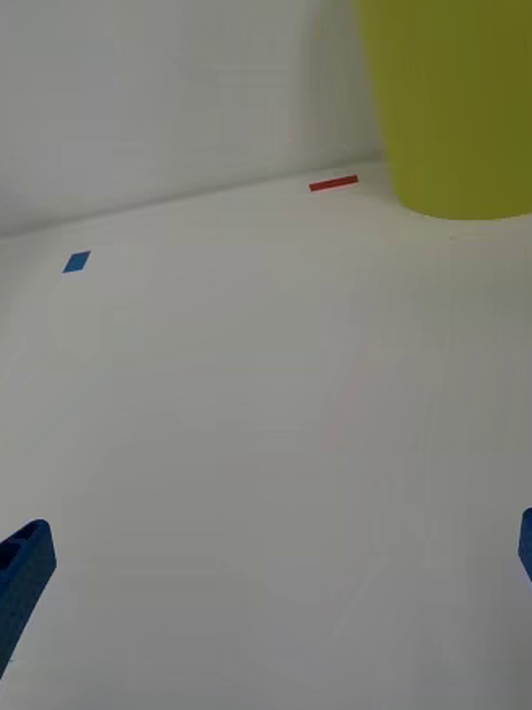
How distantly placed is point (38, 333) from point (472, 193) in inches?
13.51

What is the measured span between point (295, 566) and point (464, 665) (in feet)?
0.25

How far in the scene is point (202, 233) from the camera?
1.874 ft

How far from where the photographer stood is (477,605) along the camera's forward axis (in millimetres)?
233

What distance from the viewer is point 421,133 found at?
0.46 metres

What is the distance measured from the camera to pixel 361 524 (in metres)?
0.28

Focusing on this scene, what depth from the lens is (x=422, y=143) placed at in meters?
0.46

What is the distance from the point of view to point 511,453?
0.29 meters

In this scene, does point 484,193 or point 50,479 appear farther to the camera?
point 484,193

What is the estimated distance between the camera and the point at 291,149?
2.025 feet

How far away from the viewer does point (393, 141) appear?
49.1 cm

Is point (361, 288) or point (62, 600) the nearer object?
point (62, 600)

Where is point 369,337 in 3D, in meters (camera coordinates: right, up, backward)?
(0.063, 0.011, -0.386)

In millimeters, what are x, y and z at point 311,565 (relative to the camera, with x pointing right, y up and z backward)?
(19, -88, -264)

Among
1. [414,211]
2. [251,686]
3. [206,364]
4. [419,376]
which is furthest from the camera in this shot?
[414,211]

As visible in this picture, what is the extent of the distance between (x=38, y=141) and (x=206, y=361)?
0.35 metres

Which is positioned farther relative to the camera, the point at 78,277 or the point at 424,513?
the point at 78,277

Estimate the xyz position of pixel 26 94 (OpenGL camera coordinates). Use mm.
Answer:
(-221, 241, -591)

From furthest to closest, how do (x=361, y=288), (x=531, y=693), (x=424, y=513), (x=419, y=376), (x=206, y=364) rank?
(x=361, y=288)
(x=206, y=364)
(x=419, y=376)
(x=424, y=513)
(x=531, y=693)

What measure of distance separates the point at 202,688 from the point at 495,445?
0.16m

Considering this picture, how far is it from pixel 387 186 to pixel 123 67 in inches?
10.24

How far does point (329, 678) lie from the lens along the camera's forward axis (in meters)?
0.23

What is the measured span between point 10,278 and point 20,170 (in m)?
0.13
